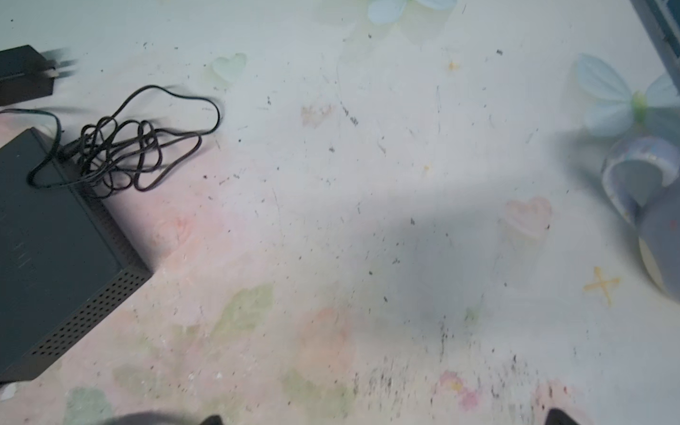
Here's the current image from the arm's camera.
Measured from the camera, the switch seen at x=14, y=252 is 0.257 metres away.
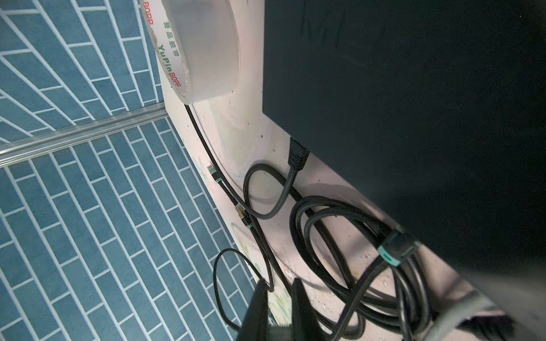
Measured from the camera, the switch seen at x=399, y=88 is 0.058 metres away.
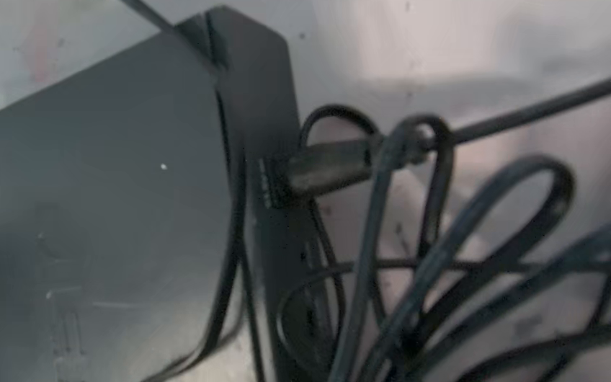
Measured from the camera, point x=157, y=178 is 0.083 metres away.
